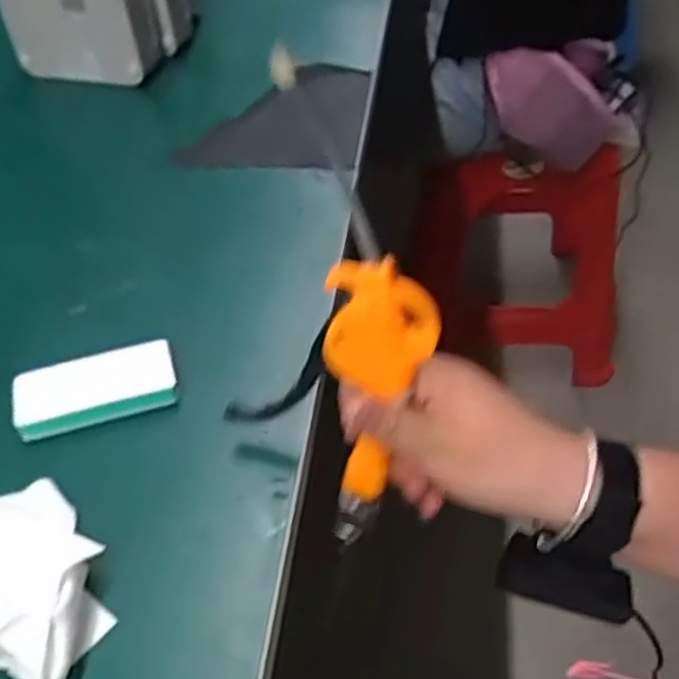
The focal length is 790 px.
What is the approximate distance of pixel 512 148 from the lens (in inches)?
41.32

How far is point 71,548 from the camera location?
0.387m

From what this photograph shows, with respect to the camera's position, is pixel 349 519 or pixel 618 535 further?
pixel 349 519

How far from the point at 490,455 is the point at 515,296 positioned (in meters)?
1.168

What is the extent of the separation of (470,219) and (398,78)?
0.356 meters

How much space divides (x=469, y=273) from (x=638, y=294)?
0.306 m

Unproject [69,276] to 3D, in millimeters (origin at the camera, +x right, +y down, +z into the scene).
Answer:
(-184, -43, 555)

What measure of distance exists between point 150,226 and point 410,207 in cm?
84.3

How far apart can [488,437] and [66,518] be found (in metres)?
0.221

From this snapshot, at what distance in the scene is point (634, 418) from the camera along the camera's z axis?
1.467 m

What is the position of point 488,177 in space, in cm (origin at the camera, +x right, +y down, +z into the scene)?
(24.3, -26.3, 129.8)

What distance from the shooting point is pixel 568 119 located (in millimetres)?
1019

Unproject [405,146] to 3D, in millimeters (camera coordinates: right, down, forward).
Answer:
(103, -296, 1237)

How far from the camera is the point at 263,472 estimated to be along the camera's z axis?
440mm

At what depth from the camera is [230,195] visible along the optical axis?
0.598 meters

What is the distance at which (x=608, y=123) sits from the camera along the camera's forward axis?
1.035m

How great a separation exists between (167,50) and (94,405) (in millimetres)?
430

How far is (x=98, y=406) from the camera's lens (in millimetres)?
455

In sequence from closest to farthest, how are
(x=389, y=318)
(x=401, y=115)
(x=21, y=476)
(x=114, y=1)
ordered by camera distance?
(x=389, y=318), (x=21, y=476), (x=114, y=1), (x=401, y=115)

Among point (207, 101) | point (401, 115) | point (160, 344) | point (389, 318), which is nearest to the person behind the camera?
point (389, 318)

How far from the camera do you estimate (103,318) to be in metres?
0.520

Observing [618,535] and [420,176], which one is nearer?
[618,535]

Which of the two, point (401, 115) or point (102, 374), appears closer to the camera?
point (102, 374)
